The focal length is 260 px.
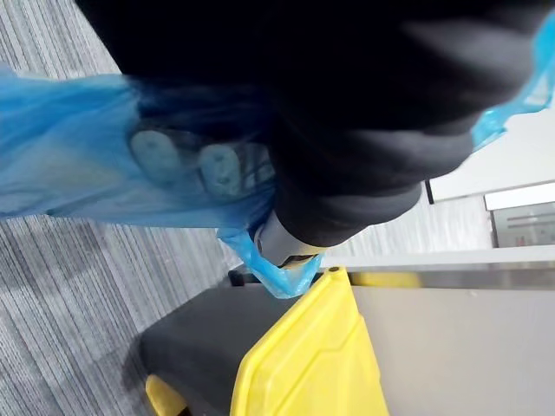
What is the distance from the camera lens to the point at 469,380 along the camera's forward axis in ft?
1.475

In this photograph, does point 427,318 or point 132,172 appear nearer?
point 132,172

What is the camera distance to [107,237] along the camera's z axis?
0.537 m

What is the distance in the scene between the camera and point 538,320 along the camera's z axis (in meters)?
0.362

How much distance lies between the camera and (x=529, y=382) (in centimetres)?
38.9

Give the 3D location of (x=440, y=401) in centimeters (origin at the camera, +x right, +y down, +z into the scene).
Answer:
(30.0, 35.6, 49.8)

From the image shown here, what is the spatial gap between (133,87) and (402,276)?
485 mm

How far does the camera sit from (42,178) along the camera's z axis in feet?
0.493

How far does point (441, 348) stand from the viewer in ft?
1.524

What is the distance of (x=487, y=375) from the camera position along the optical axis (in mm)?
427

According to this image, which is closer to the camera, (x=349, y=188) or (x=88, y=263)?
(x=349, y=188)

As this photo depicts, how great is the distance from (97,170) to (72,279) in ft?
1.558

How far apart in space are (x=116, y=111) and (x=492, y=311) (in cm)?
52.0

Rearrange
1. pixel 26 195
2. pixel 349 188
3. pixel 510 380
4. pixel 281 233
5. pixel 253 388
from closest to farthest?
pixel 349 188 → pixel 281 233 → pixel 26 195 → pixel 253 388 → pixel 510 380

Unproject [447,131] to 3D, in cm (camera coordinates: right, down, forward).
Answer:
(3.9, -2.0, 6.2)

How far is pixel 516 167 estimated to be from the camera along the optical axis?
167.4cm

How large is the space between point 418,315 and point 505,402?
0.601ft
